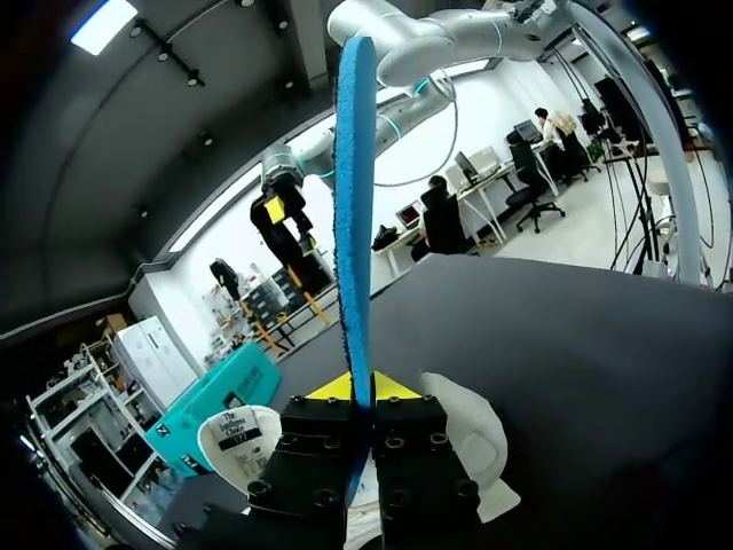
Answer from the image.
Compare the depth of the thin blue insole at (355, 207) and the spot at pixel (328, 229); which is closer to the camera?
thin blue insole at (355, 207)
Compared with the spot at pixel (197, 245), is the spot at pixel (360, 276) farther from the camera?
No.
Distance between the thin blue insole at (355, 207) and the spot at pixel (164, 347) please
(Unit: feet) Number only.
11.8
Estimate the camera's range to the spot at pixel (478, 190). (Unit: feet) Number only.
9.1
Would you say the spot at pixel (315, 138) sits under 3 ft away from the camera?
Yes.
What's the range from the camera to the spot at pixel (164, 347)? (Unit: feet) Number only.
7.6
